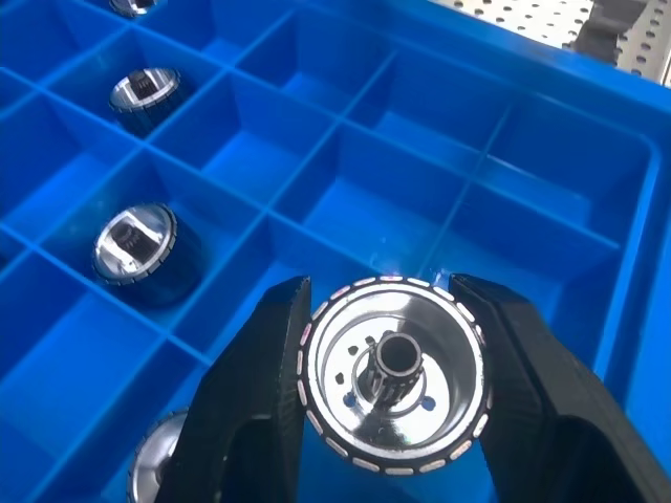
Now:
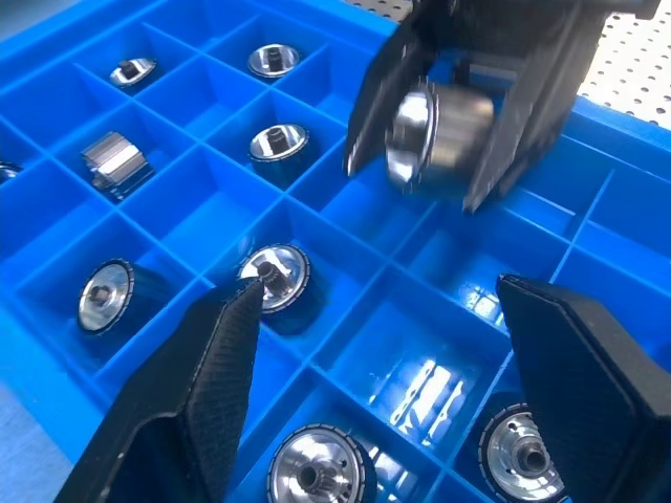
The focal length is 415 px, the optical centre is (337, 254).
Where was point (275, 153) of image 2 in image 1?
[139, 99]
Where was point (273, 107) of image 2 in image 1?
[135, 48]
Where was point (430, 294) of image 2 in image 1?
[315, 245]
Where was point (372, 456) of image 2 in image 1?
hidden
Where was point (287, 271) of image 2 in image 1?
[151, 233]
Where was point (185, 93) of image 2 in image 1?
[26, 36]
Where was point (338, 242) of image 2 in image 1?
[212, 196]
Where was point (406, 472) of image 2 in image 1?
hidden
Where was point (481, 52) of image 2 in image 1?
out of view
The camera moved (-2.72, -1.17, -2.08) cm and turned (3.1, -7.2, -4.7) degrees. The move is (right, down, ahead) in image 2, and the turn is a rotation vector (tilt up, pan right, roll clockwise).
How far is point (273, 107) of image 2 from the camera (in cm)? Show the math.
Same point in image 1: (135, 48)
Lens distortion: small
Corrected for the turn = (135, 48) rotated by (-3.1, 7.2, 4.7) degrees = (215, 72)
Disparity in x = 215 - 273 = -58 px
Pixels from centre = 215 - 337 = -122 px
Depth = (focal length * move right - pixels from centre * move ahead) / disparity = (415 * (-2.72) - (-122) * (-2.08)) / (-58) = (-1128.8 - 253.76) / (-58) = -1382.56 / (-58) = 23.8 cm
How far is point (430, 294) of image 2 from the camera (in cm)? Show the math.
Same point in image 1: (315, 245)
Lens distortion: small
Corrected for the turn = (315, 245) rotated by (-3.1, 7.2, 4.7) degrees = (367, 268)
Disparity in x = 367 - 430 = -63 px
Pixels from centre = 367 - 337 = 30 px
Depth = (focal length * move right - pixels from centre * move ahead) / disparity = (415 * (-2.72) - 30 * (-2.08)) / (-63) = (-1128.8 - (-62.4)) / (-63) = -1066.4 / (-63) = 16.9 cm
